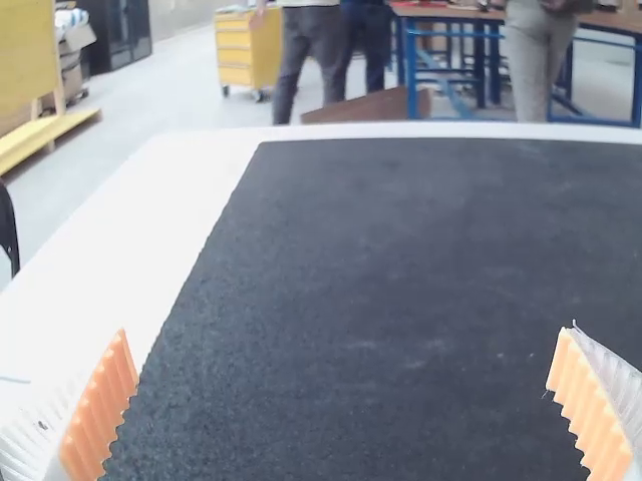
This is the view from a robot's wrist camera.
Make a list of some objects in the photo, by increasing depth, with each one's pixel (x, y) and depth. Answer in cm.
black mat: [381, 310]; 48.4 cm
blue metal workbench: [478, 32]; 292.2 cm
yellow tool cabinet: [247, 57]; 446.2 cm
black cabinet: [121, 28]; 672.4 cm

